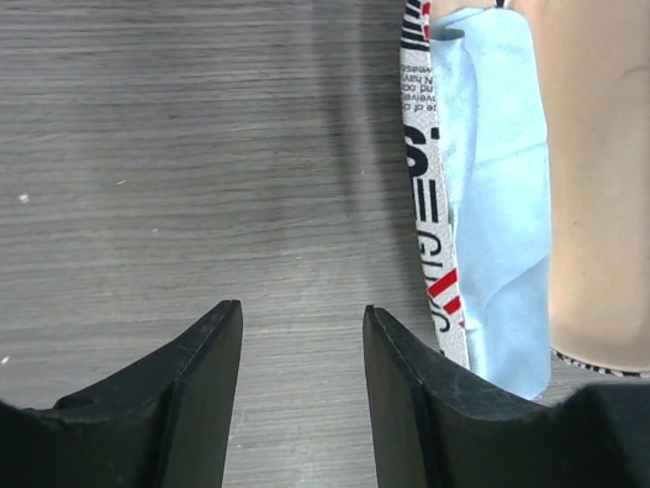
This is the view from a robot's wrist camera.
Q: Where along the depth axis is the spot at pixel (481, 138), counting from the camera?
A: 6.9 inches.
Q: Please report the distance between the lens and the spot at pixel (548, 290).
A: 7.9 inches.
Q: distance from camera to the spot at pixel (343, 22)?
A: 6.8 inches.
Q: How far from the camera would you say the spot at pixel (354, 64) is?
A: 7.0 inches.
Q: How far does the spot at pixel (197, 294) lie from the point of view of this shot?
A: 7.8 inches.
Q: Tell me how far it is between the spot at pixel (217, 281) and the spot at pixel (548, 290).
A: 5.4 inches.
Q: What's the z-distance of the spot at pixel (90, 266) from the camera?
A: 7.4 inches.
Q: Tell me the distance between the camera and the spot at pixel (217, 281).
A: 7.8 inches.
